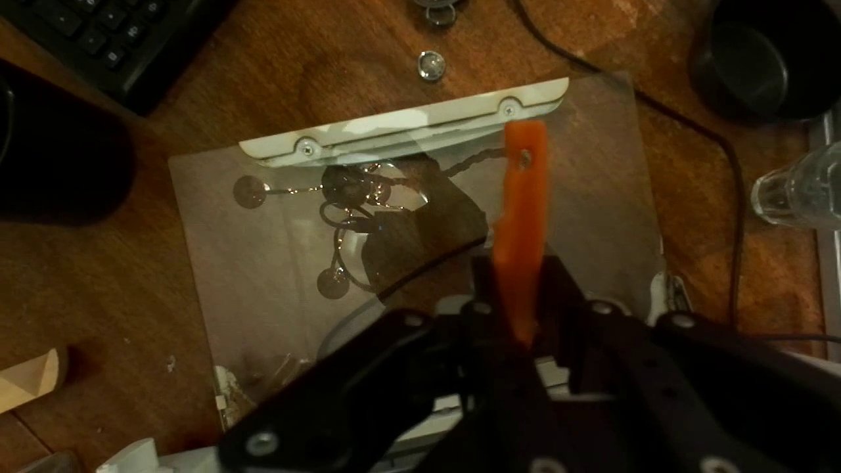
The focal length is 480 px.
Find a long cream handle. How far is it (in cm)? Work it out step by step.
Position in the image: (388, 125)
Opposite edges: (256, 161), (562, 100)
Size in the image = sqrt((562 - 256)^2 + (161 - 100)^2) = 312 px
Physical size ≈ 18.2 cm
Distance from the camera = focal length * physical size / size in the image = 480 * 18.2 / 312 = 28.0 cm
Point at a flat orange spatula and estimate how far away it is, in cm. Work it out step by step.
Position in the image: (523, 196)
Opposite edges: (493, 231), (545, 235)
Size in the image = sqrt((545 - 493)^2 + (235 - 231)^2) = 52 px
Physical size ≈ 1.6 cm
Distance from the camera = focal length * physical size / size in the image = 480 * 1.6 / 52 = 14.8 cm
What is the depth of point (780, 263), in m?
0.327
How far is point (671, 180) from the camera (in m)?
0.325
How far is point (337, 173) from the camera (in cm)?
30.9
